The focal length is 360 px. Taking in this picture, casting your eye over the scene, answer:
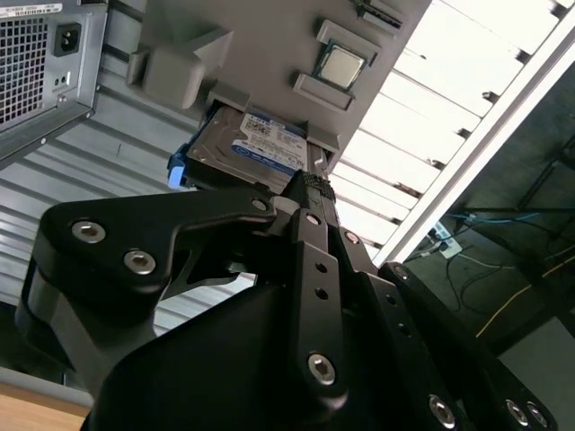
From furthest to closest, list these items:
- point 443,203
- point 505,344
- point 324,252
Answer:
1. point 505,344
2. point 443,203
3. point 324,252

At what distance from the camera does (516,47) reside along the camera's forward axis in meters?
0.314

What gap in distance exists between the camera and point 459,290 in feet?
5.010

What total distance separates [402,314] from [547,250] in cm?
161.6

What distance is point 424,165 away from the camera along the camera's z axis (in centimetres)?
37.8

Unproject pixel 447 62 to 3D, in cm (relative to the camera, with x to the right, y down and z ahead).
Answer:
(14.8, -13.9, 32.3)

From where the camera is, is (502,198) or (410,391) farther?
(502,198)

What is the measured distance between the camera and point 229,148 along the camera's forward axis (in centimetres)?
24.4

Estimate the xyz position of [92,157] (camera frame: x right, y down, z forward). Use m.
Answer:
(-0.212, -0.062, 0.388)

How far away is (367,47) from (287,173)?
14.2 cm

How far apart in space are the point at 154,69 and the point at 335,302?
0.175 metres

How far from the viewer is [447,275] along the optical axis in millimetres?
1490

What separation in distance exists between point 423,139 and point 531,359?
5.594 ft

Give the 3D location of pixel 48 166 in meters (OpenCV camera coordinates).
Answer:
(-0.266, -0.053, 0.397)

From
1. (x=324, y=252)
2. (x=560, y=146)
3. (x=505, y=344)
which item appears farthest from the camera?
(x=505, y=344)

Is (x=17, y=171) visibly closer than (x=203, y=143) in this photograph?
No

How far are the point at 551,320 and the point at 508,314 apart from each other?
6.47 inches

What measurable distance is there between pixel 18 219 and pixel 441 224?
1.282 metres

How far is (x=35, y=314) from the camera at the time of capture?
0.256 ft

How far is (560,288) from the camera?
1.277m

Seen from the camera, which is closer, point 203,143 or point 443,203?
point 203,143

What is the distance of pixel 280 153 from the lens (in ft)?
0.910

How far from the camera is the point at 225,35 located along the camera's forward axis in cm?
29.6
